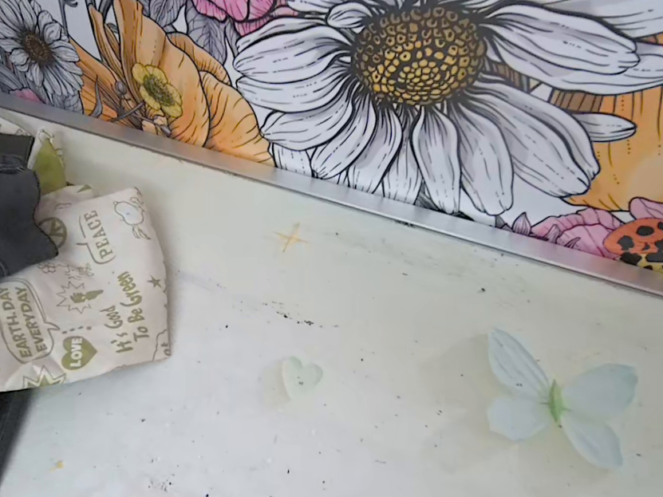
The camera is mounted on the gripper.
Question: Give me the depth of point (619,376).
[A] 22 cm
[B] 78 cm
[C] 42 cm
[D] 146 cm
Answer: C

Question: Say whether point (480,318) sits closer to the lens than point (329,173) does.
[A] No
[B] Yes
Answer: B

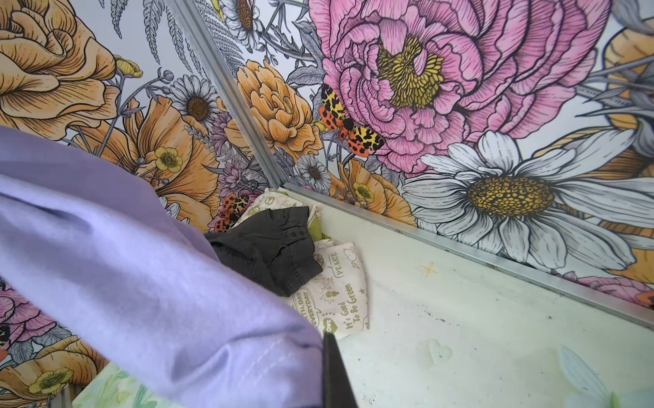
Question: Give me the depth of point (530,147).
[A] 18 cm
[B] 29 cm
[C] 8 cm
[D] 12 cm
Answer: B

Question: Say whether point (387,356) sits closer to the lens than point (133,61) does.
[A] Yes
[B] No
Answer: A

